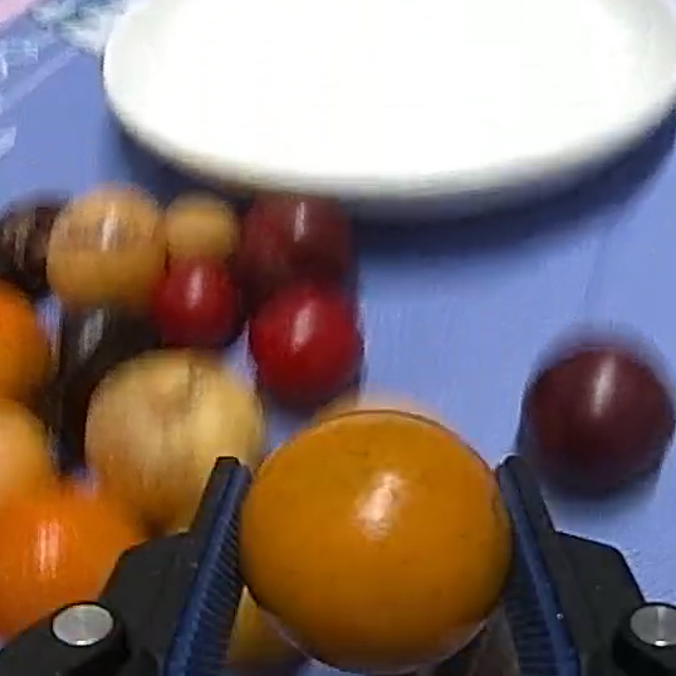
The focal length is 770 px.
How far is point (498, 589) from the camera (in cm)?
9.7
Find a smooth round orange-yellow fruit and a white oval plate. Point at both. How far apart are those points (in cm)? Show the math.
Smooth round orange-yellow fruit: at (376, 542), depth ≈ 9.2 cm
White oval plate: at (411, 60), depth ≈ 34.6 cm
Difference across the image ≈ 13.8 cm
Depth difference = 34.6 - 9.2 = 25.4 cm
Total distance = sqrt(difference across the image^2 + depth difference^2) = sqrt(13.8^2 + 25.4^2) = 28.9 cm
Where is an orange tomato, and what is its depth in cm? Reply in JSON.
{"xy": [48, 548], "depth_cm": 15.1}
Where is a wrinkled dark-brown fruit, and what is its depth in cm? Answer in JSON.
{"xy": [97, 338], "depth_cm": 20.0}
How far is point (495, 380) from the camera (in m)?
0.226
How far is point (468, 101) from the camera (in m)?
0.319
